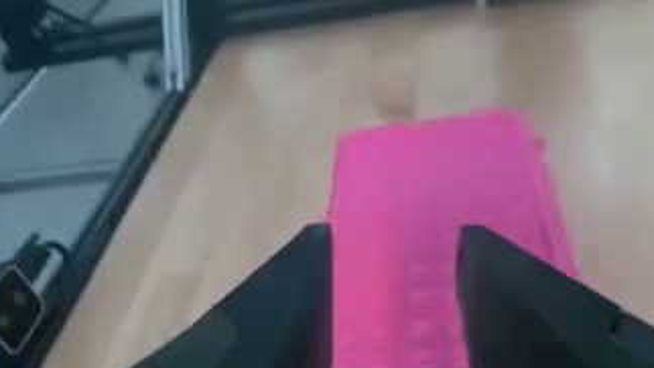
Point to the box, then give the depth in millimeters. Answer not visible if you can't see it.
(441, 175), 372 millimetres
